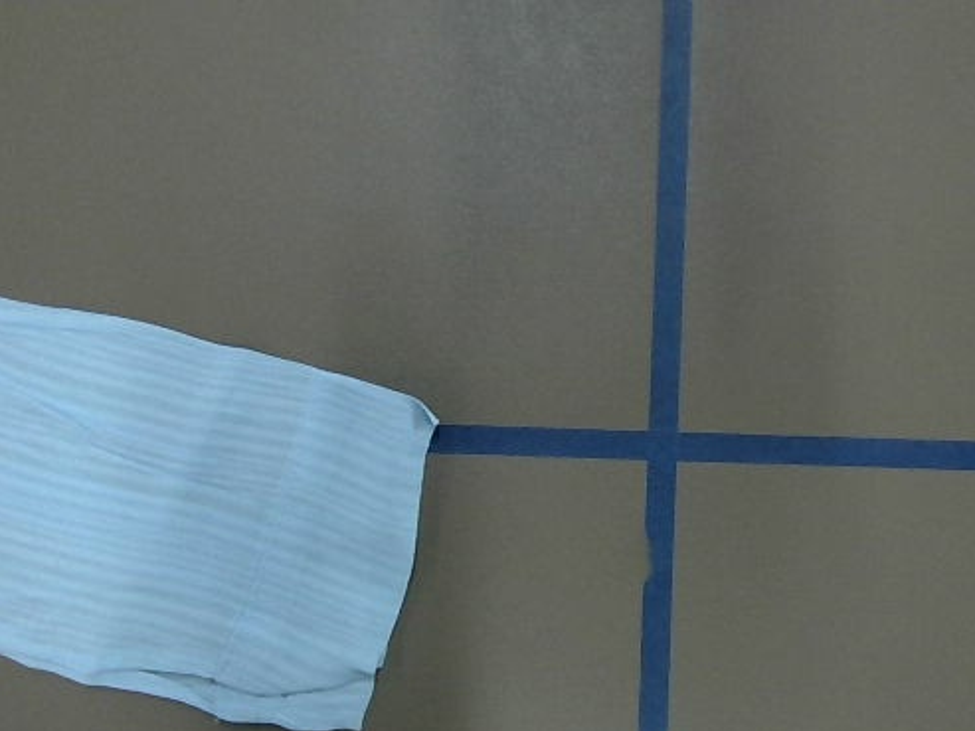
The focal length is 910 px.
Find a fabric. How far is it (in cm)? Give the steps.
Location: (149, 508)
Edge pixels: (88, 681), (178, 335)
Size in pixels = √((178 - 88)² + (681 - 335)²) = 358 px
True size ≈ 12.2 cm
Depth = focal length × true size / size in pixels = 910 × 12.2 / 358 = 31.0 cm
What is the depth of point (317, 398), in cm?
31.1
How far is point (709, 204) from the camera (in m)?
0.31
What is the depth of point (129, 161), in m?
0.32
